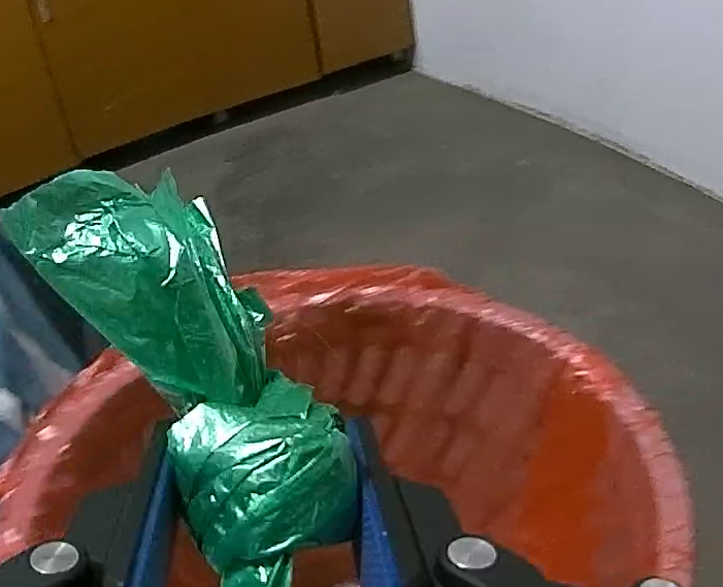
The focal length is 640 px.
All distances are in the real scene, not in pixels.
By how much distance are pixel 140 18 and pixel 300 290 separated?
4.987ft

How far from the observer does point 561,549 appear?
0.294m

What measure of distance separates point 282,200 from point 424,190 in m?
0.335

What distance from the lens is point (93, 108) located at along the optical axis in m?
1.592

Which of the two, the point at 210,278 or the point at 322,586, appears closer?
the point at 210,278

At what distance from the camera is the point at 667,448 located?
23.7 cm

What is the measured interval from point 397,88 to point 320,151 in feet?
1.633

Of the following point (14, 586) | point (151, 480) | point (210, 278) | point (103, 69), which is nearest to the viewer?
point (14, 586)

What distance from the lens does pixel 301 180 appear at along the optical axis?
1557mm

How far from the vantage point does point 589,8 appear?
139.1 cm

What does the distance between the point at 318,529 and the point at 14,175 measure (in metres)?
1.774

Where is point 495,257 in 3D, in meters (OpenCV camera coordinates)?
(0.263, -0.069, 1.223)

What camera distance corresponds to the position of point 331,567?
43.4 centimetres

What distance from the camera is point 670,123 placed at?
133.7 cm

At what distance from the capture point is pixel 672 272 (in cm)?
112.2

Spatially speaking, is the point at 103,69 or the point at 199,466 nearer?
the point at 199,466

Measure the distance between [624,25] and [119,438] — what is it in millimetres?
1456

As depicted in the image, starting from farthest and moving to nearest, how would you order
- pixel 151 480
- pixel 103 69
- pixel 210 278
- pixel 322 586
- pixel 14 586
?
pixel 103 69
pixel 322 586
pixel 210 278
pixel 151 480
pixel 14 586

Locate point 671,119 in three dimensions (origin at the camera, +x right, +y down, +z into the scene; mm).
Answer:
(744, -396, 1333)

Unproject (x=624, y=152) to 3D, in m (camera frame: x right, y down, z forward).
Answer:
(0.686, -0.353, 1.513)

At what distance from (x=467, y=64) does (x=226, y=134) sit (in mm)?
781

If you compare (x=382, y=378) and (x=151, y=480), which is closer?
(x=151, y=480)

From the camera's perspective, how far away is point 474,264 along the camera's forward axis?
121.0cm
